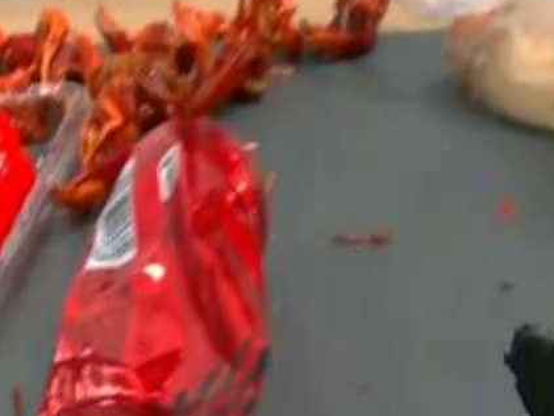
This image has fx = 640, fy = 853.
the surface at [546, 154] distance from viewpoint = 12.8 inches
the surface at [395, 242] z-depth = 10.7 inches
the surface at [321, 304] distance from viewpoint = 9.5 inches
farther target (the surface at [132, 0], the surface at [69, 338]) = the surface at [132, 0]
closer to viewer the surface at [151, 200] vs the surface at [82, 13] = the surface at [151, 200]
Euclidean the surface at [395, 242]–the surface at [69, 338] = 5.5 inches
